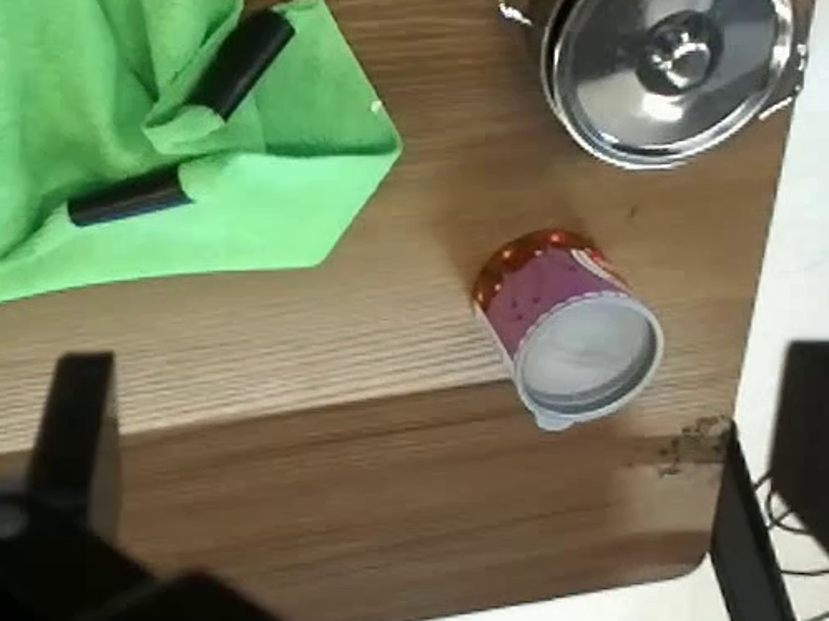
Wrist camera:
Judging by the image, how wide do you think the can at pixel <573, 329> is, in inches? I'd put it at 2.3 inches.
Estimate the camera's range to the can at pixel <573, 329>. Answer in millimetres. I'd say 532 millimetres.
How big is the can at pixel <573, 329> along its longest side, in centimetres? That's around 8.8 centimetres.
